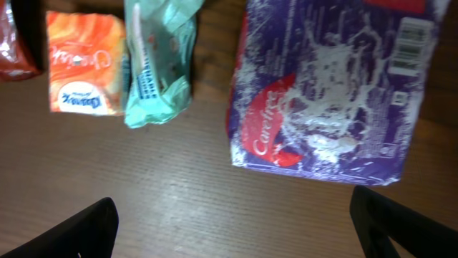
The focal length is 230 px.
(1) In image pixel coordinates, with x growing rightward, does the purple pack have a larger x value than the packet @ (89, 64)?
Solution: yes
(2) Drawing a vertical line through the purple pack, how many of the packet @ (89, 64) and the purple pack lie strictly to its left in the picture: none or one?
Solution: one
